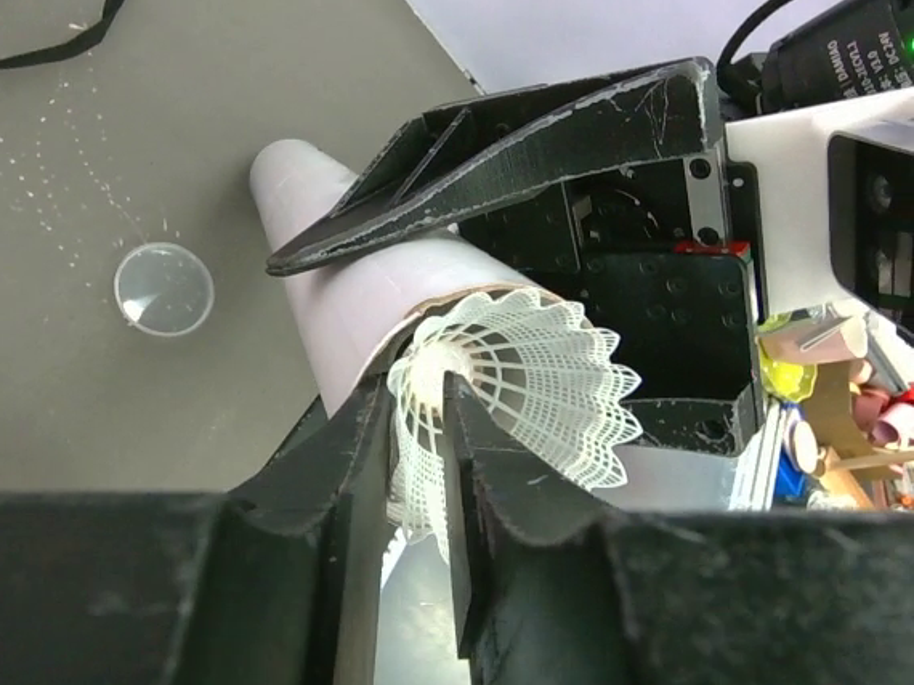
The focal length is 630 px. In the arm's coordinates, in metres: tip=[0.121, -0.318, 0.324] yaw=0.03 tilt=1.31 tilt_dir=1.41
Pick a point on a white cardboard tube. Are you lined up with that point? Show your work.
White cardboard tube: at (348, 307)
Where the gripper would land if it went straight down: (121, 491)
Gap right in the picture: about -0.013 m (as if seen from straight overhead; perspective puts the point's pixel right of the landing spot)
Gap up in the picture: about 0.021 m
Picture right, in the arm's axes = (cos(yaw), sin(yaw)) = (cos(0.03), sin(0.03)) = (1.000, 0.030)
Picture up, in the arm's axes = (-sin(yaw), cos(yaw)) = (-0.030, 1.000)
Move = gap right * picture right + gap up * picture up = -0.013 * (1.000, 0.030) + 0.021 * (-0.030, 1.000) = (-0.014, 0.021) m
Goal = tip + move = (0.121, -0.318) + (-0.014, 0.021) = (0.107, -0.297) m
Length of the move = sqrt((-0.014)^2 + 0.021^2) = 0.025 m
Lined up (within 0.02 m)? 0.025 >= 0.02, so no
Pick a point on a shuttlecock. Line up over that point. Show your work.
Shuttlecock: at (531, 355)
Where the gripper would land if it went straight down: (121, 491)
Gap right in the picture: about 0.027 m
Gap up in the picture: about 0.010 m
Picture right, in the arm's axes = (cos(yaw), sin(yaw)) = (cos(0.03), sin(0.03)) = (1.000, 0.030)
Picture up, in the arm's axes = (-sin(yaw), cos(yaw)) = (-0.030, 1.000)
Move = gap right * picture right + gap up * picture up = 0.027 * (1.000, 0.030) + 0.010 * (-0.030, 1.000) = (0.027, 0.011) m
Goal = tip + move = (0.121, -0.318) + (0.027, 0.011) = (0.148, -0.307) m
Length of the move = sqrt(0.027^2 + 0.011^2) = 0.029 m
Lined up before the move (within 0.02 m)? 0.029 >= 0.02, so no
